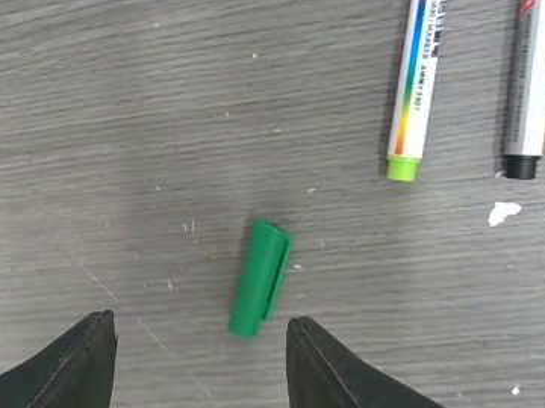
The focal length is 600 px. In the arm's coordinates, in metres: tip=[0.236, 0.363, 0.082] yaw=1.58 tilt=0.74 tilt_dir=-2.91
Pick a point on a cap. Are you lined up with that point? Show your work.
Cap: at (268, 254)
Spot straight below the gripper: (235, 283)
Gap right in the image ≈ 0.011 m
Gap up in the image ≈ 0.011 m
Image right, in the arm's axes = (cos(yaw), sin(yaw)) = (cos(1.58), sin(1.58)) = (-0.009, 1.000)
Image up, in the arm's axes = (-sin(yaw), cos(yaw)) = (-1.000, -0.009)
Move = gap right · image right + gap up · image up = 0.011 · (-0.009, 1.000) + 0.011 · (-1.000, -0.009) = (-0.011, 0.011) m
Goal = tip + move = (0.236, 0.363) + (-0.011, 0.011) = (0.225, 0.374) m
Distance to move = √((-0.011)² + 0.011²) = 0.016 m
Lined up (within 0.02 m)? 0.016 < 0.02, so yes
